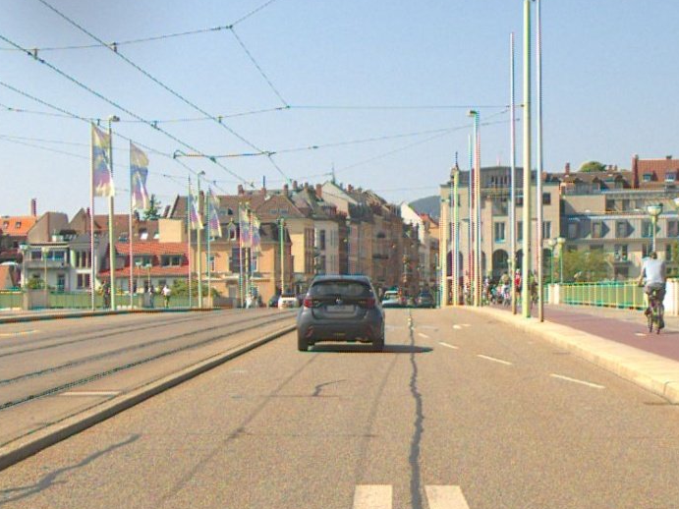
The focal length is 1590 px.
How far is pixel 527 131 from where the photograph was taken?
52.6m

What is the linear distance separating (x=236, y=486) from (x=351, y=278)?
20.1 m

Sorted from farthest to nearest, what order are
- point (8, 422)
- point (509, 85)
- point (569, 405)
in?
point (509, 85)
point (569, 405)
point (8, 422)

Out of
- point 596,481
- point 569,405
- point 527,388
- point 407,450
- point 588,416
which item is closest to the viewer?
point 596,481

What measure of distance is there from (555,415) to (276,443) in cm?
422

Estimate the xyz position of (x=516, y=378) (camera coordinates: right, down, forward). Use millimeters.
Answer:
(2661, 1782, 23880)

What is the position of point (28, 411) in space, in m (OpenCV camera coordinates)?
(-3.29, 1.58, 16.81)

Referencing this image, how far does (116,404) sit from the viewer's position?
17.6 metres

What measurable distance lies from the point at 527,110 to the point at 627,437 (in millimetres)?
38200

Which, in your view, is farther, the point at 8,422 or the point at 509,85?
the point at 509,85

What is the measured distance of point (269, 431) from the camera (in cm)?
1546

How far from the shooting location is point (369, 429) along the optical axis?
15.8m

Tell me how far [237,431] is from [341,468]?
303cm

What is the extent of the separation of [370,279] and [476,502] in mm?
21818

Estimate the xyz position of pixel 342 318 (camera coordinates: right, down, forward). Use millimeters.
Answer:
(51, 1200, 30929)

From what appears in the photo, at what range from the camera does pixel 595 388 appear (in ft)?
70.1

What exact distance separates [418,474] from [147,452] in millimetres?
2515

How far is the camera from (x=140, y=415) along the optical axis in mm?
17196

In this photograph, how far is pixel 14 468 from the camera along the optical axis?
12575 mm

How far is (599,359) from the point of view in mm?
27539

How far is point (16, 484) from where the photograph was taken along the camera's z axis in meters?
11.6

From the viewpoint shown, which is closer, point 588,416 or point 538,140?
point 588,416

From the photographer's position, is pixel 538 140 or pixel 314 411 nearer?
pixel 314 411
